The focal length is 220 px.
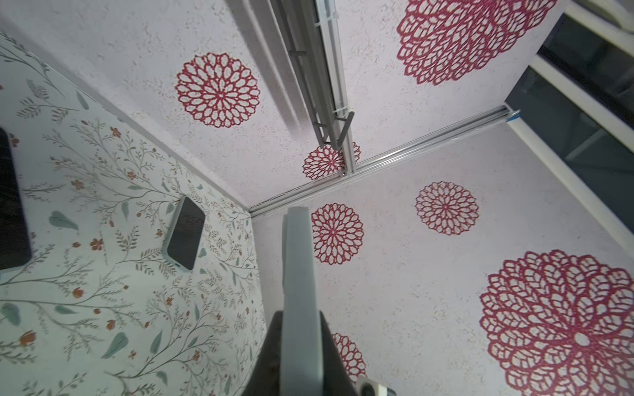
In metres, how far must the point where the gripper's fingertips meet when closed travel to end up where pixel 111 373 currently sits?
0.326

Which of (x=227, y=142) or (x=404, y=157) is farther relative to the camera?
(x=404, y=157)

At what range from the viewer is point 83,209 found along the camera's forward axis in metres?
0.302

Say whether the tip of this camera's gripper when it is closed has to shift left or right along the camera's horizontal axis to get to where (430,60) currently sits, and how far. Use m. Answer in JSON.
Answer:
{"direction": "right", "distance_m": 0.316}

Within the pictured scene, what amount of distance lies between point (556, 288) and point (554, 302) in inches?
1.40

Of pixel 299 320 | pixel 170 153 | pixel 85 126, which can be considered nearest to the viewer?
pixel 299 320

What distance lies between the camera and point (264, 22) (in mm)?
393

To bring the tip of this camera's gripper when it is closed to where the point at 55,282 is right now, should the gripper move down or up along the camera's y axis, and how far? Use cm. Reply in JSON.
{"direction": "down", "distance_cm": 4.1}

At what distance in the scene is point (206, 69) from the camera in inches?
17.15

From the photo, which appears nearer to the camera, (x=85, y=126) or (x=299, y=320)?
(x=299, y=320)

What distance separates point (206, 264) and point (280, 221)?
0.398 meters

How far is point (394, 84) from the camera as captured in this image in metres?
0.566

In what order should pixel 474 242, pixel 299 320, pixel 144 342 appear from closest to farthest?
1. pixel 299 320
2. pixel 144 342
3. pixel 474 242

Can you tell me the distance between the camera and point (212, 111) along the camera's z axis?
1.681 feet

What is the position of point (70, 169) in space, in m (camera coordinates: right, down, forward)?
(-0.313, -0.035, 0.305)

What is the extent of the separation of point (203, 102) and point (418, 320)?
76.5 cm

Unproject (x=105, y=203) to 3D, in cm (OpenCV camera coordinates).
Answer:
(-29.0, 1.0, 33.5)

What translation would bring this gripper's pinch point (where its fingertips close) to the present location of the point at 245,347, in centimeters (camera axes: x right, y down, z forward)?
(-12.8, 29.4, 44.7)

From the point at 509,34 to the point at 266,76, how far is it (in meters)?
0.576

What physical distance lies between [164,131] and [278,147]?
290mm

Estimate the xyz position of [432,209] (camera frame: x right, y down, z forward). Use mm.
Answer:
(437, 39, 720)

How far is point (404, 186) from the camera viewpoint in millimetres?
776

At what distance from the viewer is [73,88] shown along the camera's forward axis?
13.62 inches

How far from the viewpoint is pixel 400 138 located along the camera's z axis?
76.2 centimetres

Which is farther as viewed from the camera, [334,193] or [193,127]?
[334,193]

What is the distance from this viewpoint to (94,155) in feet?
1.129

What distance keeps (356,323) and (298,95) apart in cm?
62.4
